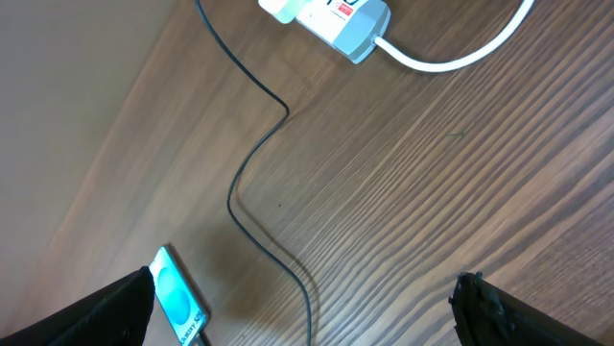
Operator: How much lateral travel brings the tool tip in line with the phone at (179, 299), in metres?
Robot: 0.182 metres to the left
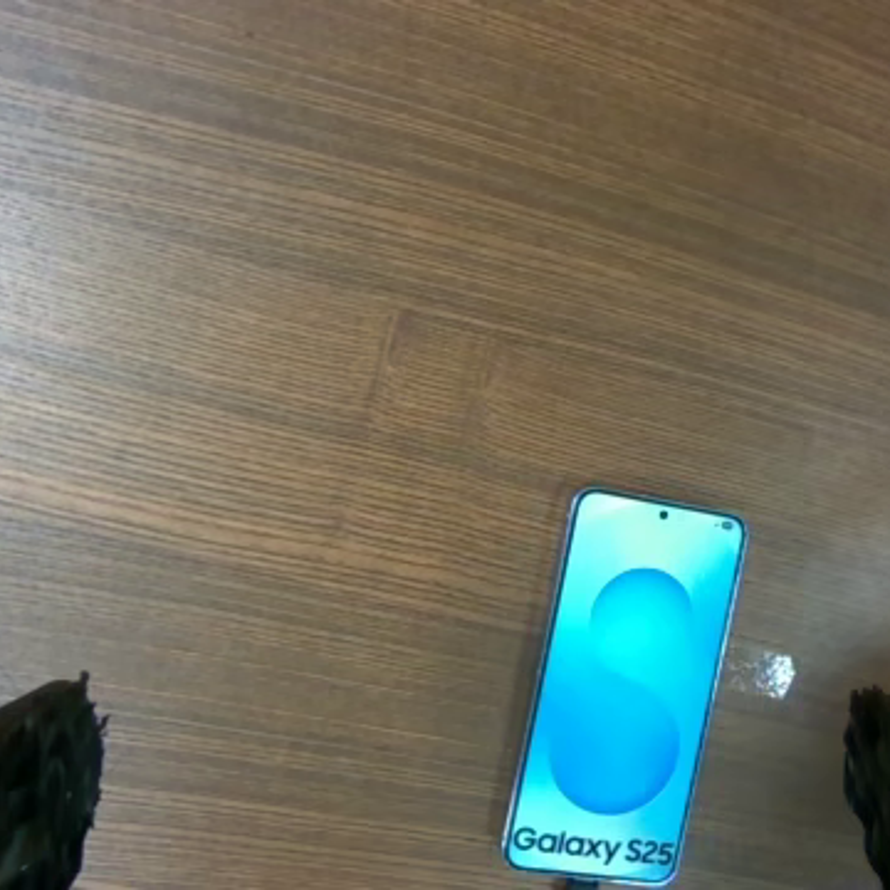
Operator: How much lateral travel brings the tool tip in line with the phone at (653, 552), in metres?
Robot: 0.062 metres to the right
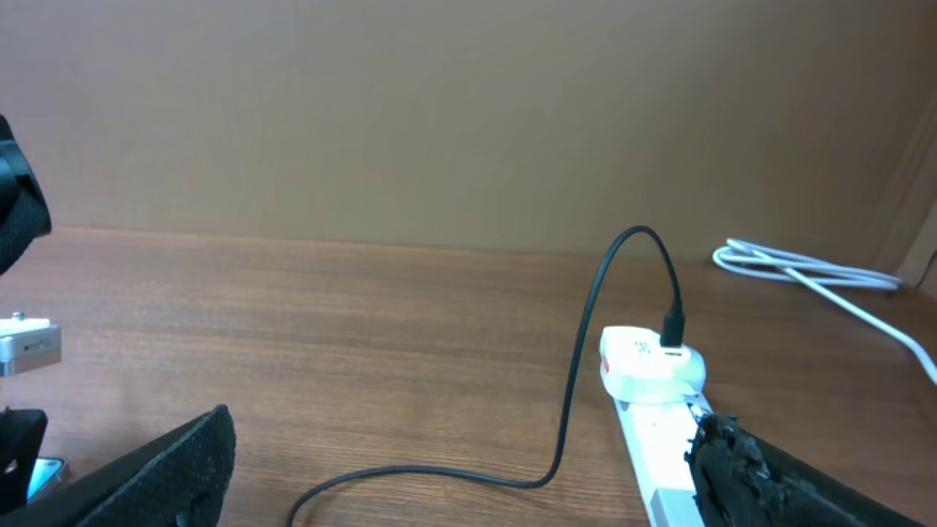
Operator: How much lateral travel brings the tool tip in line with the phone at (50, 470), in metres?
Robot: 0.256 metres to the left
